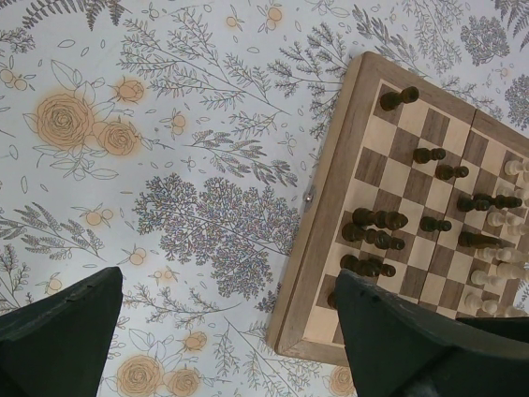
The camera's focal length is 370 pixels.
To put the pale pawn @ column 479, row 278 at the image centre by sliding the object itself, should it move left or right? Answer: left
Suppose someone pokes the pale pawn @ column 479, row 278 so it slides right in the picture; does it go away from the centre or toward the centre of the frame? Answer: away from the centre
